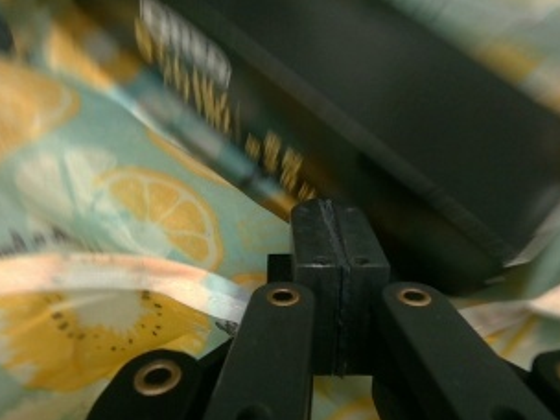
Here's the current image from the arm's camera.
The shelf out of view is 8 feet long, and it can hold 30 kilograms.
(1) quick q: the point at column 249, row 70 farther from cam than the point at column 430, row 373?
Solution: yes
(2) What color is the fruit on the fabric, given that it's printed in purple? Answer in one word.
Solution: Yellow
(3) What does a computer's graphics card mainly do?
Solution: It processes and produces the images shown on the screen.
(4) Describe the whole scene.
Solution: A black gripper with its fingers closed together is seen from its wrist camera. Beyond it, a dark box with blurred gold lettering rests on a pale green fabric printed with citrus slices and other fruit.
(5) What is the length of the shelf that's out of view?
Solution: 8 feet
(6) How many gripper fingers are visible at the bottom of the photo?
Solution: Two fingers
